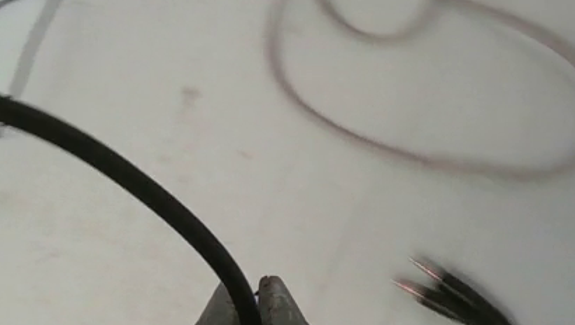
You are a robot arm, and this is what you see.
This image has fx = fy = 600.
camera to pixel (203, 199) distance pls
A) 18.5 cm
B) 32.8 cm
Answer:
B
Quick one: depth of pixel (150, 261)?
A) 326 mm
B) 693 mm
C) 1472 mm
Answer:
A
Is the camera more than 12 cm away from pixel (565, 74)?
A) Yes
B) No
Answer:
A
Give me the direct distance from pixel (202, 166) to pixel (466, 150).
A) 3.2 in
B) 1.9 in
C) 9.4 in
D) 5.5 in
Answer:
D
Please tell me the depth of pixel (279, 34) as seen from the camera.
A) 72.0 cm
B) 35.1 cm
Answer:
B
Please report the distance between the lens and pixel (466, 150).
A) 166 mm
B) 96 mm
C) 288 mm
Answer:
C
